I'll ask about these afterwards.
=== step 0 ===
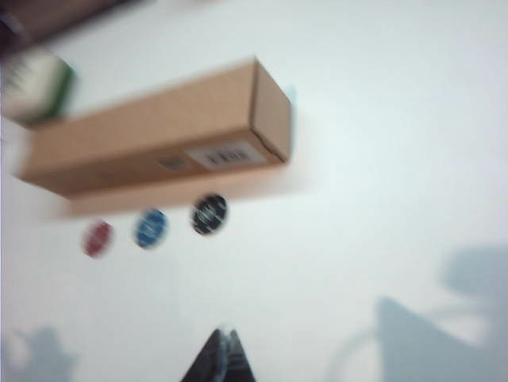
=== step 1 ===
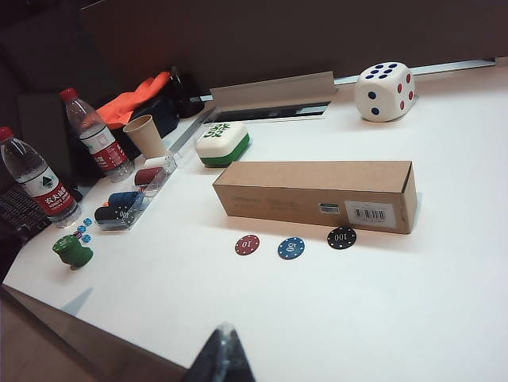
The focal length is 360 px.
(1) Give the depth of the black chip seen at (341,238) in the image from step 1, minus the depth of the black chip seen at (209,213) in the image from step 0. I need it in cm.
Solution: 16.2
